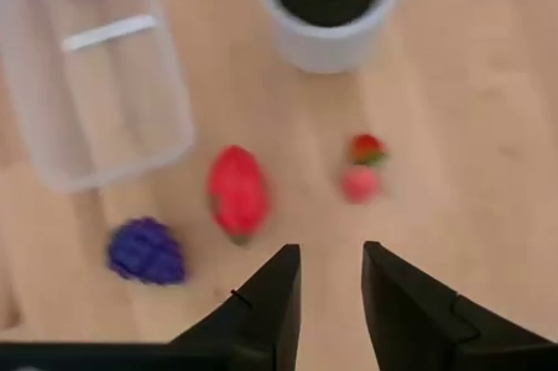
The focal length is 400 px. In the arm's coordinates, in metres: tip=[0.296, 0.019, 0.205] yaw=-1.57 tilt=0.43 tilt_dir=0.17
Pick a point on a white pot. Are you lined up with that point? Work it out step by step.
White pot: at (328, 11)
Going straight down, the gripper lands at: (327, 230)
Error right in the picture ≈ 0.001 m
Error up in the picture ≈ 0.146 m
Picture right, in the arm's axes = (cos(yaw), sin(yaw)) = (cos(-1.57), sin(-1.57)) = (0.001, -1.000)
Picture up, in the arm's axes = (-sin(yaw), cos(yaw)) = (1.000, 0.001)
Move = error right × picture right + error up × picture up = 0.001 × (0.001, -1.000) + 0.146 × (1.000, 0.001) = (0.146, -0.001) m
Goal = tip + move = (0.296, 0.019) + (0.146, -0.001) = (0.442, 0.018) m
Length of the move = √(0.146² + (-0.001)²) = 0.146 m
Lined up (within 0.02 m)? 0.146 ≥ 0.02, so no
